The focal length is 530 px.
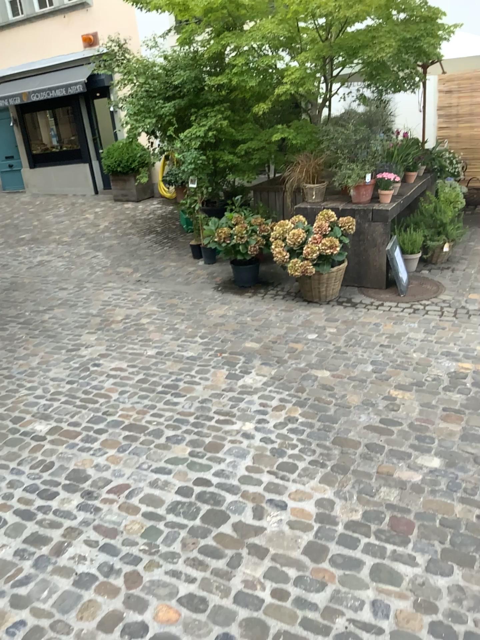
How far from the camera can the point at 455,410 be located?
2.86 meters

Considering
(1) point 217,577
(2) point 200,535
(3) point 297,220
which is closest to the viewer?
(1) point 217,577

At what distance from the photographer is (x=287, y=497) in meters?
2.29

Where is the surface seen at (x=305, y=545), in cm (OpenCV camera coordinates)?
(25, 88, 203)

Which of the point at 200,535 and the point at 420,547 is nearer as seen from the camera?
the point at 420,547

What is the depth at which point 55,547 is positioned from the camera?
212 cm

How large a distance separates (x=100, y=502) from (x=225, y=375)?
4.24ft

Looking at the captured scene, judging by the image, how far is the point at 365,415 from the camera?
288 centimetres

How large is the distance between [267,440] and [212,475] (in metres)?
0.38

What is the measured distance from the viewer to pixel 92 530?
2.19 metres

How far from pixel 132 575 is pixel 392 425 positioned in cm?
149

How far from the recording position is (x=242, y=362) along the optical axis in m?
3.62

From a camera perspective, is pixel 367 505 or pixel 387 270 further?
pixel 387 270

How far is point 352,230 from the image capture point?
4.86m

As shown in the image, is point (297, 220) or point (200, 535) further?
point (297, 220)

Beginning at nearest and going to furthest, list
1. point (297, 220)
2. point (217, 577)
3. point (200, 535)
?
point (217, 577) → point (200, 535) → point (297, 220)

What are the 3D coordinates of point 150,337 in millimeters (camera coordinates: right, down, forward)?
(-697, 192, 4188)

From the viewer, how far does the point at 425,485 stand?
2309 millimetres

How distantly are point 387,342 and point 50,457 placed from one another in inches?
92.1

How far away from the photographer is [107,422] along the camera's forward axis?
9.77 feet

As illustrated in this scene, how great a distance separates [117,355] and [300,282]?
179 cm

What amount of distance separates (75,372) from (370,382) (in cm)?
196

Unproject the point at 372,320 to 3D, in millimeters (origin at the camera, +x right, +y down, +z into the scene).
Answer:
(1062, 56, 4242)
